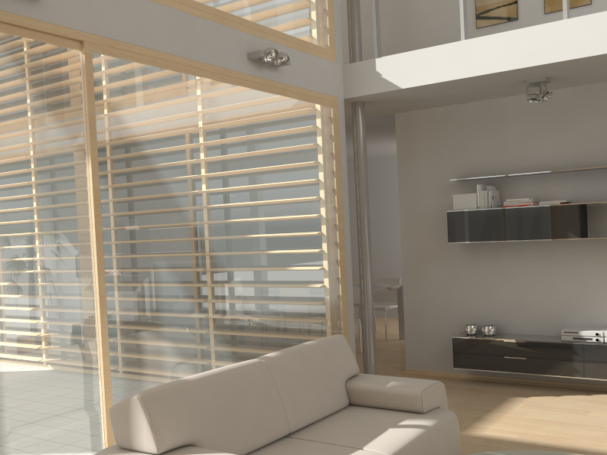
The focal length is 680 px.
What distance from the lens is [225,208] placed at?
4737mm

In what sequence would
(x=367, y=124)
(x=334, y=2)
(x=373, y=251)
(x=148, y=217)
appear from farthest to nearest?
(x=373, y=251) → (x=367, y=124) → (x=334, y=2) → (x=148, y=217)

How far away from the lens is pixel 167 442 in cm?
299

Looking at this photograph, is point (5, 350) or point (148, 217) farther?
point (148, 217)

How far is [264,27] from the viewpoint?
519 centimetres

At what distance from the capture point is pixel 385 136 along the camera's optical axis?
876 centimetres

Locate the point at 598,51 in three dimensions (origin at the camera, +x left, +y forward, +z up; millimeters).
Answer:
(-2125, 4887, 1265)

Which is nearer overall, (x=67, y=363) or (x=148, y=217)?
(x=67, y=363)

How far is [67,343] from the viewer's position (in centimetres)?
367

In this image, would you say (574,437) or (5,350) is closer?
(5,350)

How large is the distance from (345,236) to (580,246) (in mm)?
2106

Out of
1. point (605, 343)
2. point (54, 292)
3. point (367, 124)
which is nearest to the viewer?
point (54, 292)

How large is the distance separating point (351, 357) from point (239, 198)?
139 cm

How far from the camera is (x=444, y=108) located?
6734 mm

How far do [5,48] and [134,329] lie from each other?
1676mm

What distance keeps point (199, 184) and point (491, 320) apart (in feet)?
11.2

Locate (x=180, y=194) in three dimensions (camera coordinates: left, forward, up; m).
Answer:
(0.79, 4.39, 0.21)

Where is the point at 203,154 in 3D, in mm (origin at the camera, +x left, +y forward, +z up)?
(666, 4582, 486)

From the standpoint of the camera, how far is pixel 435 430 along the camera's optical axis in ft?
12.3

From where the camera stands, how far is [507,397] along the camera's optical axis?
19.2ft

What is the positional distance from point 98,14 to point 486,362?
4.42 metres

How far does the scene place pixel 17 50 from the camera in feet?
11.6

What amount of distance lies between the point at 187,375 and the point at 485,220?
10.5 ft
